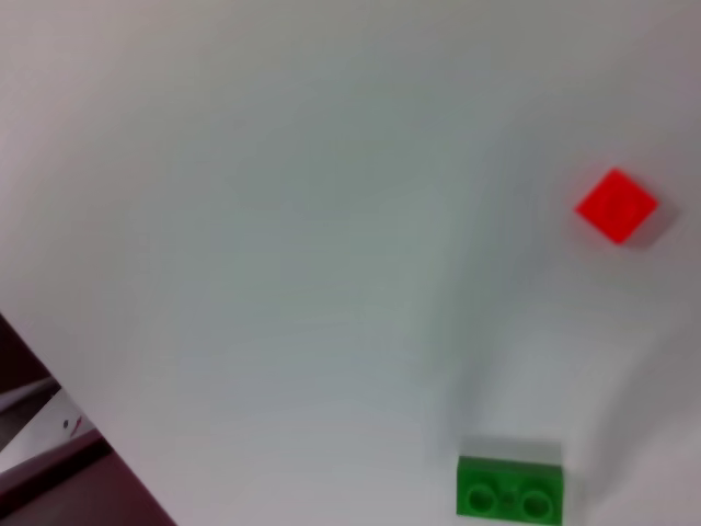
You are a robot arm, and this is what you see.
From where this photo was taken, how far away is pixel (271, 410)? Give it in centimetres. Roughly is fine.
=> 23 centimetres
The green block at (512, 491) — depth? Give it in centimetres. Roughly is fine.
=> 21 centimetres
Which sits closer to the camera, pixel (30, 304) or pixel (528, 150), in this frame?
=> pixel (528, 150)
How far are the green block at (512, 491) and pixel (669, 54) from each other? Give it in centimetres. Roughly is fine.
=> 14 centimetres
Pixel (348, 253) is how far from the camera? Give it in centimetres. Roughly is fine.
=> 22 centimetres
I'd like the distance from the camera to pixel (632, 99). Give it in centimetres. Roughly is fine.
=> 20 centimetres
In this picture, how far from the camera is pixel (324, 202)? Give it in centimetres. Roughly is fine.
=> 22 centimetres
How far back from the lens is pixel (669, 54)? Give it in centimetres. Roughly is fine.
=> 19 centimetres
